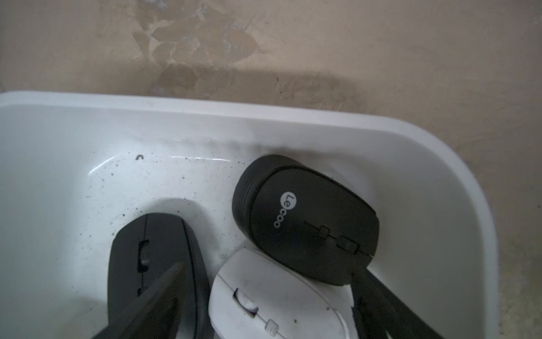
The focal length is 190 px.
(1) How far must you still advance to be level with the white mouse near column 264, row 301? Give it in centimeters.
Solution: Roughly 0.6 centimeters
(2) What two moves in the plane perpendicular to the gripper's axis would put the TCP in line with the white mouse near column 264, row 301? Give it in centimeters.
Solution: Left by 0.3 centimeters, down by 3.1 centimeters
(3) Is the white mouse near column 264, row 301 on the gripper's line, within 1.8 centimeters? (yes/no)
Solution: No
